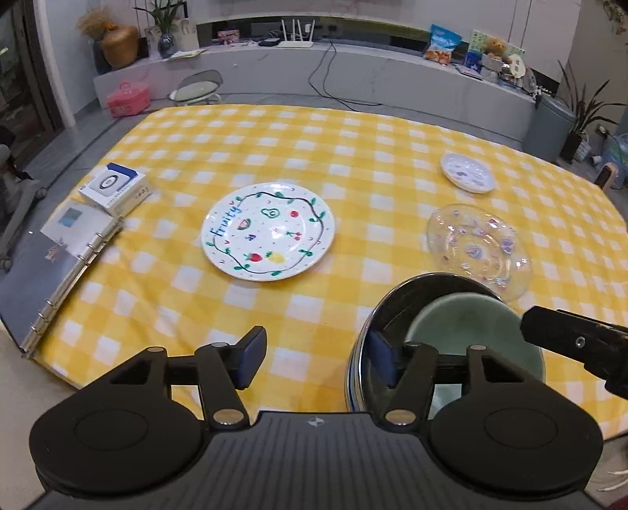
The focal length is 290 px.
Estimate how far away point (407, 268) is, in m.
0.280
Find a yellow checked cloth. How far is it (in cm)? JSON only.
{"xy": [153, 289], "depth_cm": 25.3}
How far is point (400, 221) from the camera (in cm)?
31.9
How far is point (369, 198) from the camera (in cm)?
34.2
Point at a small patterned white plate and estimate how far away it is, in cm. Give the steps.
Pixel: (269, 231)
Edge pixels: (201, 241), (334, 222)
Span in the image = sqrt((334 - 201)**2 + (241 - 222)**2) = 134 px
Actual span ~ 13.6 cm
Distance from the camera = focal length * actual span / span in the image = 290 * 13.6 / 134 = 29.4 cm
